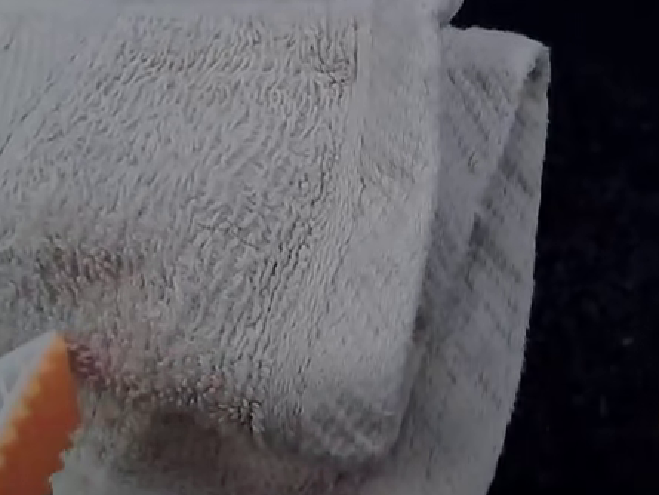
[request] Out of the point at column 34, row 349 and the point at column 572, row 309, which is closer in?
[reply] point at column 34, row 349
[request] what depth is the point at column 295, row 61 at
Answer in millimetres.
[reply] 119
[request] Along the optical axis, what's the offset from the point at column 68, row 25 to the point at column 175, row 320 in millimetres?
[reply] -24
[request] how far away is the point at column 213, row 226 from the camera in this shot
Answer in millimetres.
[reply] 109
